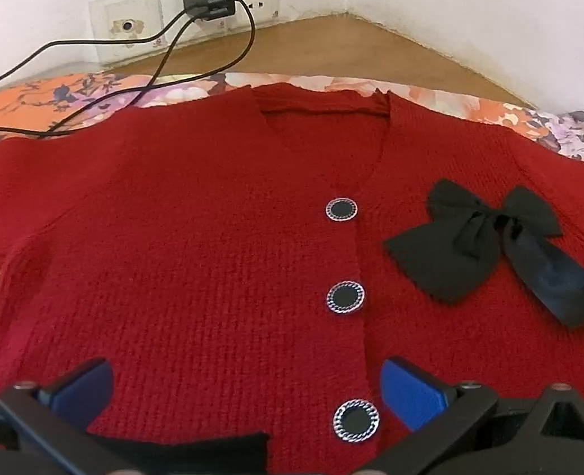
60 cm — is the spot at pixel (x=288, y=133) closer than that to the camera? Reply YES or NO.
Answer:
YES
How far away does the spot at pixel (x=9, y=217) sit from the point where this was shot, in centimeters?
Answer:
25.6 cm
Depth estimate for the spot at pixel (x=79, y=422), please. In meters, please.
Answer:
0.097 m
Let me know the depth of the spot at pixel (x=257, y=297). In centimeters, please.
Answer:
23.1 cm
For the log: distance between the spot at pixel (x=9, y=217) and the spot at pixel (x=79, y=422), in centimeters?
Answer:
22.7 cm
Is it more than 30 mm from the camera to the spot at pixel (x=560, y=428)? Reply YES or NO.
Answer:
YES
